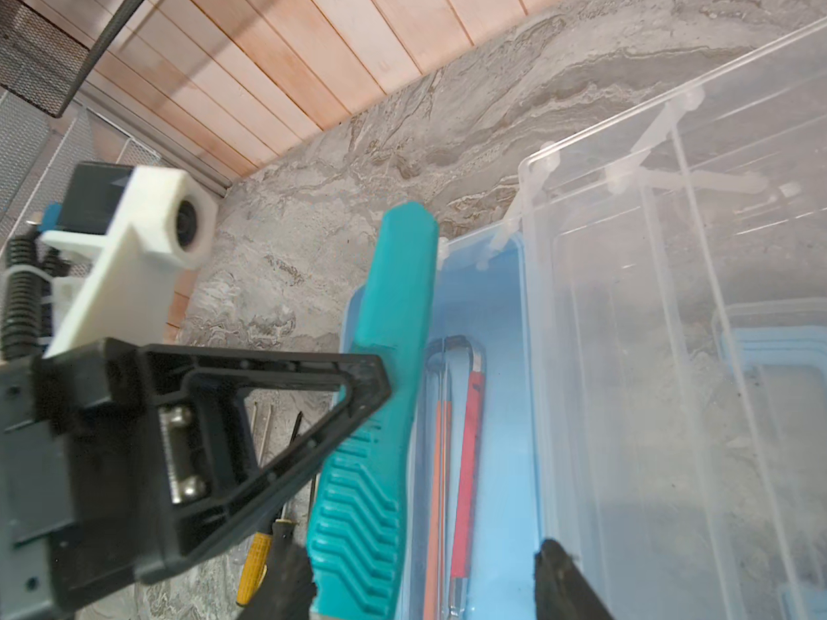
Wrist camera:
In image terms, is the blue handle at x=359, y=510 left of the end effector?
yes
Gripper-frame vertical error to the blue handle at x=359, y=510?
3.7 cm down
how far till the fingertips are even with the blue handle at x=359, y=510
4.6 cm
